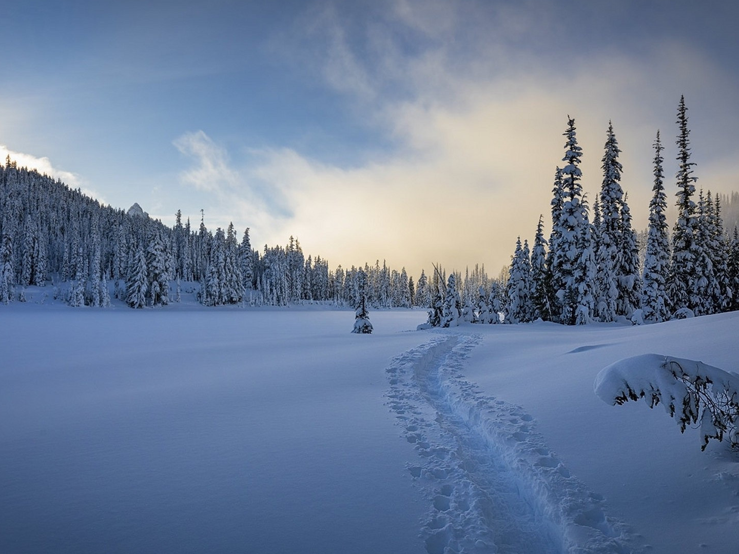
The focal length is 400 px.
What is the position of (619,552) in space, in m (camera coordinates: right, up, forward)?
(2.35, -2.61, 3.87)

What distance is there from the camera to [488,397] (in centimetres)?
954

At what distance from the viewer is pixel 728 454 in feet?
16.4

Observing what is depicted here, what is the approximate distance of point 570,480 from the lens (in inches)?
204

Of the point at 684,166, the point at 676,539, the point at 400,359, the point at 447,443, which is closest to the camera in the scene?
the point at 676,539

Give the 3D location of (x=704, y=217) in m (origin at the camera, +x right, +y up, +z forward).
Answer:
(29.91, 5.27, 37.04)

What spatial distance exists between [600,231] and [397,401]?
31143mm

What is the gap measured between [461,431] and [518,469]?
1944mm

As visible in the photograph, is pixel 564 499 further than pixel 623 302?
No

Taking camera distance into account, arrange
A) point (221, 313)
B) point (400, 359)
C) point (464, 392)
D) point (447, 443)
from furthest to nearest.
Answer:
point (221, 313)
point (400, 359)
point (464, 392)
point (447, 443)

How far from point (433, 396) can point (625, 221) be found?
102 feet

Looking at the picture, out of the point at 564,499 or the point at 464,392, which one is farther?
the point at 464,392

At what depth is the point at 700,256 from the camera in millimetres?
34249

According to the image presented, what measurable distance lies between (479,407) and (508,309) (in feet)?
132

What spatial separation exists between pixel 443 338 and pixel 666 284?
24.5 meters

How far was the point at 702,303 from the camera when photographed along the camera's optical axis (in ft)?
112

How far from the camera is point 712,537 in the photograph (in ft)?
12.6

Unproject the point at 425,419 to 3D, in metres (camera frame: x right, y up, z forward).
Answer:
(1.13, -2.95, 8.20)

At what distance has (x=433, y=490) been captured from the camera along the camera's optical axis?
17.1 ft

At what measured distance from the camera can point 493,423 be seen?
7.47 meters

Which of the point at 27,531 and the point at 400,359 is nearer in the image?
the point at 27,531

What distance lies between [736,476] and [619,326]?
26.1 m

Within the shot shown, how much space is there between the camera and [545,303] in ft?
124
